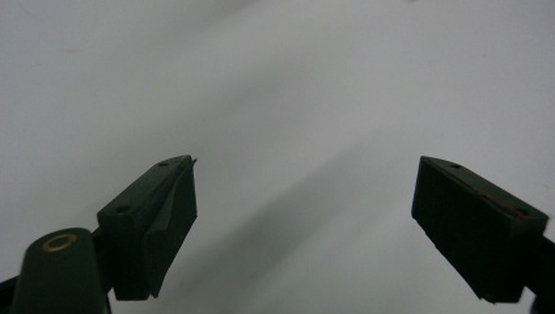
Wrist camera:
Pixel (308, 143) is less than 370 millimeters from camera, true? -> Yes
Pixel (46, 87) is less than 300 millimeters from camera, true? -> Yes
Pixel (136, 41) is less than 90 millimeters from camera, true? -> No
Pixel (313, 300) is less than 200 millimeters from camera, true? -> Yes
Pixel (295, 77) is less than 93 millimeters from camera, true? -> No
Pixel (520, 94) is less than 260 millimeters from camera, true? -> Yes
